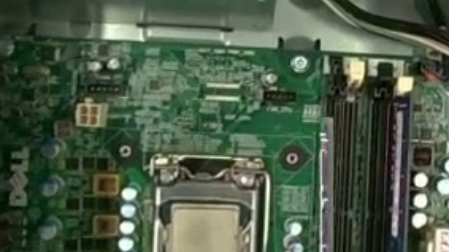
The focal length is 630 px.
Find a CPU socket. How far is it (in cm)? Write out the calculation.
Position in the image: (211, 200)
Edge pixels: (154, 235), (262, 235)
Apparent span = 262 - 154 = 108 px
Physical span: about 4.7 cm
Depth = focal length * physical span / apparent span = 630 * 4.7 / 108 = 27.4 cm
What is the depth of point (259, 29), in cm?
29.0
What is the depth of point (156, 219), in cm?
27.7
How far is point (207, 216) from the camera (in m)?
0.28
